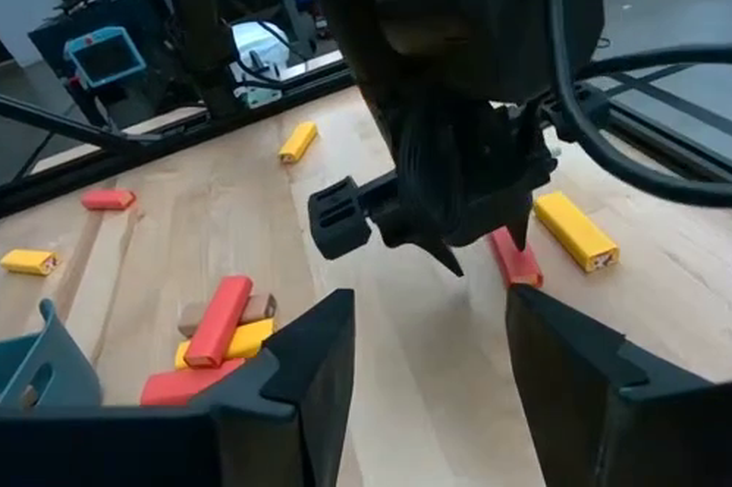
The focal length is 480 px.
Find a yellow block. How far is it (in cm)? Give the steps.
Pixel: (590, 247)
Opposite edges: (563, 243), (588, 219)
Span in pixels = sqrt((588 - 563)**2 + (243 - 219)**2) = 35 px
Actual span ~ 2.5 cm
Distance = focal length * actual span / span in pixels = 480 * 2.5 / 35 = 34.3 cm
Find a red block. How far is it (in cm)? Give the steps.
Pixel: (213, 335)
Opposite edges: (198, 366), (243, 276)
Span in pixels = sqrt((243 - 198)**2 + (366 - 276)**2) = 101 px
Actual span ~ 7.5 cm
Distance = focal length * actual span / span in pixels = 480 * 7.5 / 101 = 35.6 cm
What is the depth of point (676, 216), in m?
0.335
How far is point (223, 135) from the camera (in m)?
0.675
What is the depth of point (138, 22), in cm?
230.6
